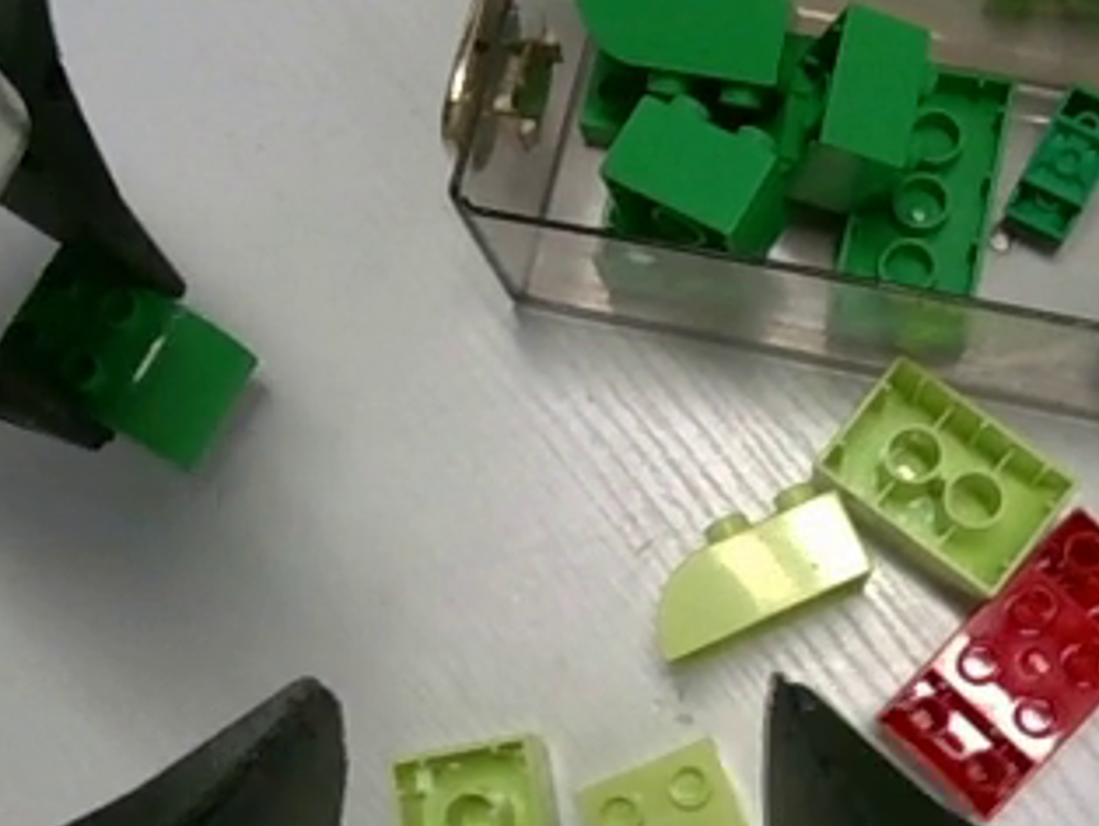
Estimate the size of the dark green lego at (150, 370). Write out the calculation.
Real size: about 5.0 cm
Endpoints: (28, 300), (225, 413)
Size in the image = sqrt((225 - 28)^2 + (413 - 300)^2) = 227 px
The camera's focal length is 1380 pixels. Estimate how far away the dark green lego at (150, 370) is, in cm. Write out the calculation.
Distance from the camera = focal length * real size / size in the image = 1380 * 5.0 / 227 = 30.4 cm
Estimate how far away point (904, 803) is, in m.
0.11
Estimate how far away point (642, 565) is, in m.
0.32
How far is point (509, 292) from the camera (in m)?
0.33
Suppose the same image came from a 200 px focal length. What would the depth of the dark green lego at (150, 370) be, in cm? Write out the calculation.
Distance from the camera = focal length * real size / size in the image = 200 * 5.0 / 227 = 4.4 cm
